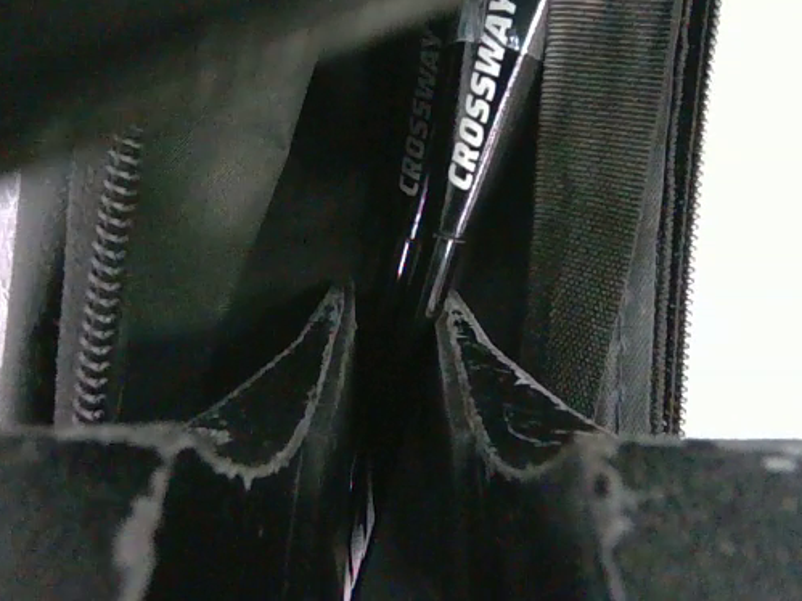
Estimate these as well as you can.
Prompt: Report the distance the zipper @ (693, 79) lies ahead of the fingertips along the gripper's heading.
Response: 20 millimetres.

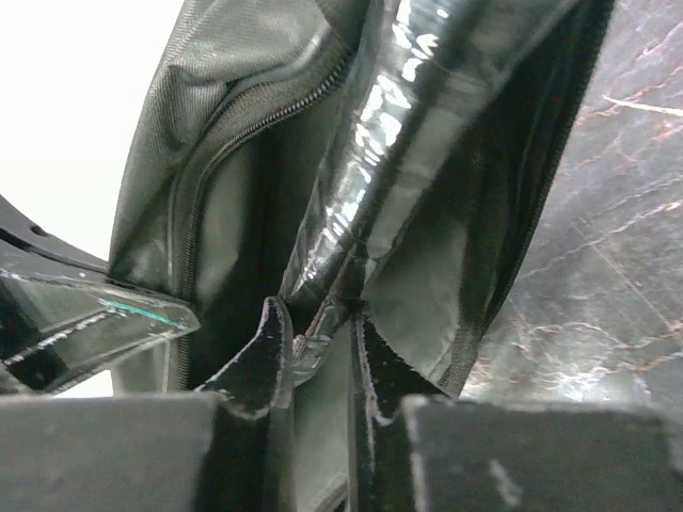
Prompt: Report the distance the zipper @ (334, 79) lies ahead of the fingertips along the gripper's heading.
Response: 21 millimetres.

